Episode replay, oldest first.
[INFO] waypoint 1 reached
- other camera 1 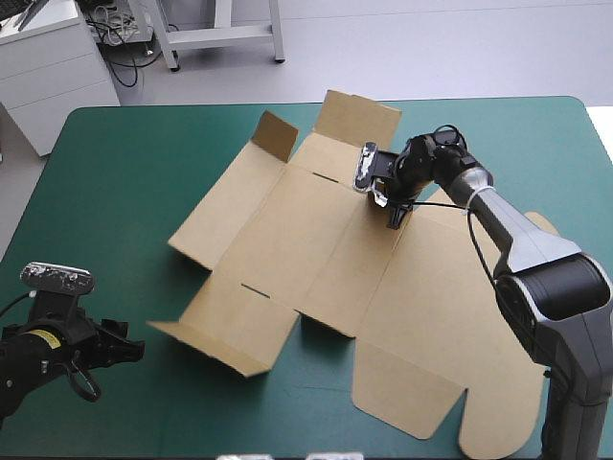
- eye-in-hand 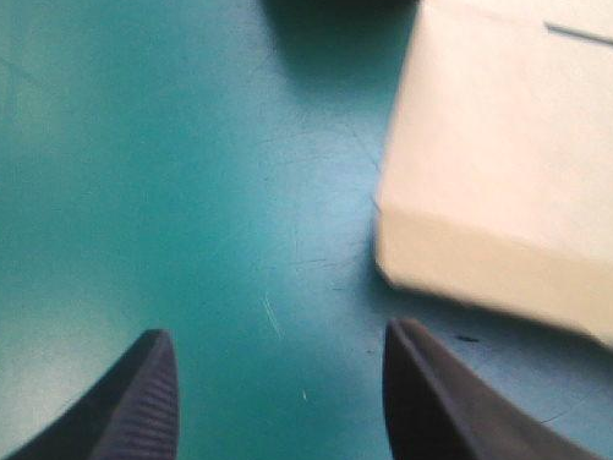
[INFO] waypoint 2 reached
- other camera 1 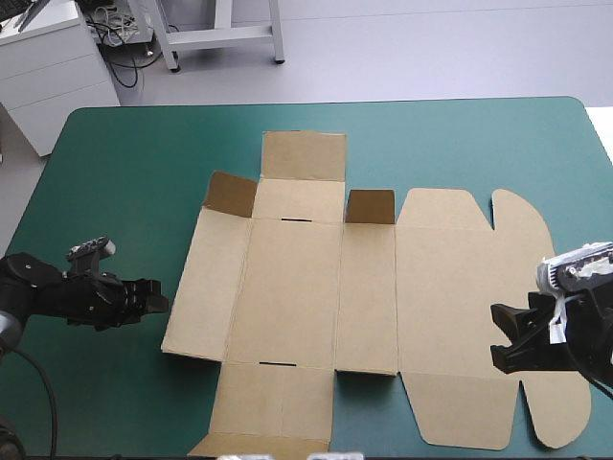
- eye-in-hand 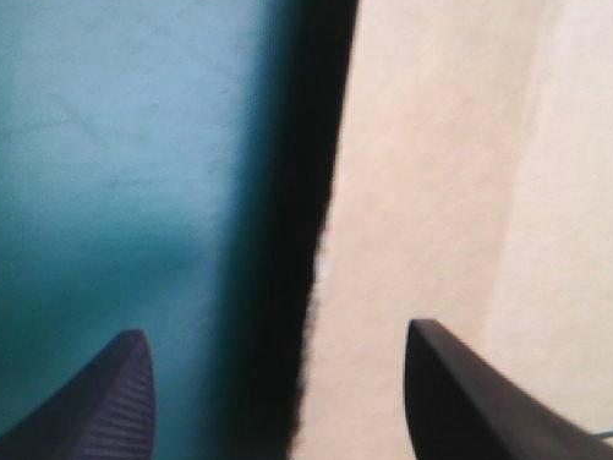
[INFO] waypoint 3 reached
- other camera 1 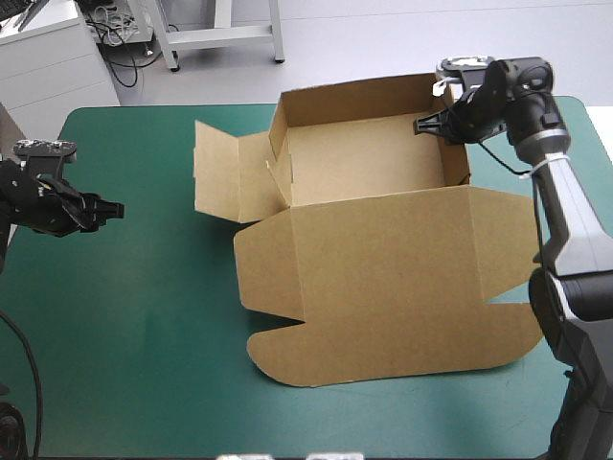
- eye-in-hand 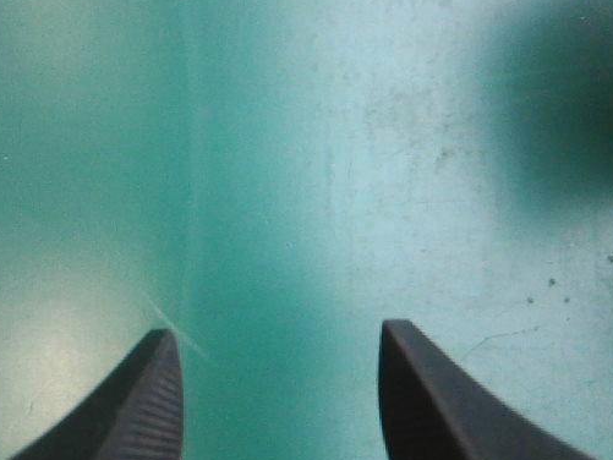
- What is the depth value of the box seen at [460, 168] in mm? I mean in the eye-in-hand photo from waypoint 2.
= 209
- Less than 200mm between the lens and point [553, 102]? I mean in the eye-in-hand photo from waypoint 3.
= No
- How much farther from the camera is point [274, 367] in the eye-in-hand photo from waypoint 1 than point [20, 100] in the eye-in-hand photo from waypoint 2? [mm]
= 133
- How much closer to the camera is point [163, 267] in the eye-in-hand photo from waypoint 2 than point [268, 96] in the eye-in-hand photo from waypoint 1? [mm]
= 132
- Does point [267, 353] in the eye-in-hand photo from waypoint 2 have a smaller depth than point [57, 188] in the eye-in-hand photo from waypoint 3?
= Yes
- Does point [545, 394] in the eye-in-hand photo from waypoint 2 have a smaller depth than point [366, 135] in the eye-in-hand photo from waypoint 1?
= Yes
